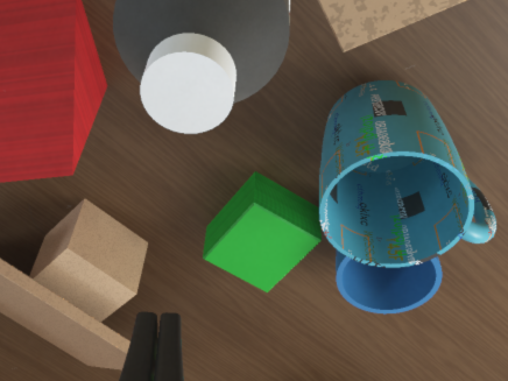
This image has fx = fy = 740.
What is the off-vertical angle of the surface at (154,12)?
approximately 34 degrees
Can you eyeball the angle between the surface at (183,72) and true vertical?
approximately 90 degrees
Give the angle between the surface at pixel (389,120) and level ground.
approximately 87 degrees
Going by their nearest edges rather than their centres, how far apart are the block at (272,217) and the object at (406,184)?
approximately 1.2 in
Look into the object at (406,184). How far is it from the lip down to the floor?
approximately 2.7 in
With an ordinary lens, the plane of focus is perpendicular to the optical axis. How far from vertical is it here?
approximately 52 degrees
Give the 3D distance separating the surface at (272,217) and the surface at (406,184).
approximately 3.0 in
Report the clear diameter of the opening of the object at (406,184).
approximately 2.6 in
